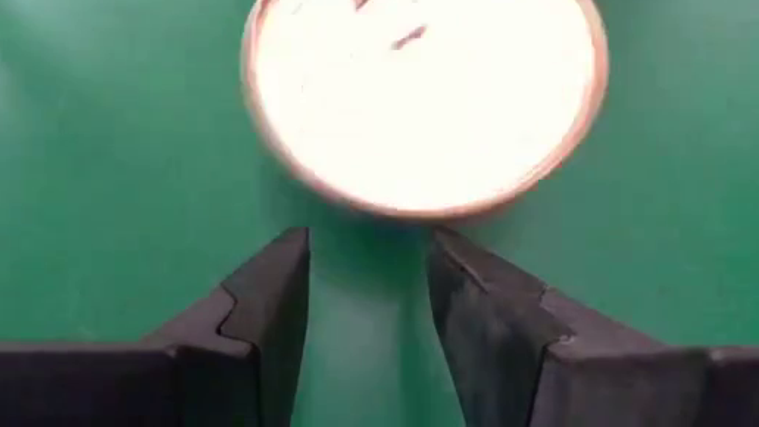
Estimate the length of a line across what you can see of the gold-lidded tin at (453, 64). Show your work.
Physical span ≈ 8.7 cm
Edges: (243, 64), (606, 64)
Apparent span = 606 - 243 = 363 px
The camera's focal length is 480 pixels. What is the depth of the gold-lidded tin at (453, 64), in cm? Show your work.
Depth = focal length * physical span / apparent span = 480 * 8.7 / 363 = 11.5 cm
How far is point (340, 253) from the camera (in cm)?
14.4
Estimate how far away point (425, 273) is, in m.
0.141
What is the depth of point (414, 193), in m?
0.104
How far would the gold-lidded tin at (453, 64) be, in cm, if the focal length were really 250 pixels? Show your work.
Depth = focal length * physical span / apparent span = 250 * 8.7 / 363 = 6.0 cm
